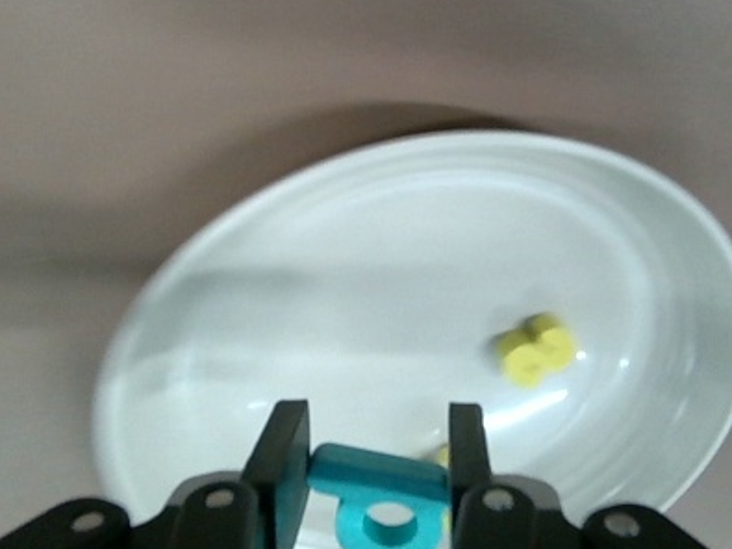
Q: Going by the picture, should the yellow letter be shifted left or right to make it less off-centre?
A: left
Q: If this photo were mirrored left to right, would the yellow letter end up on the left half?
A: yes
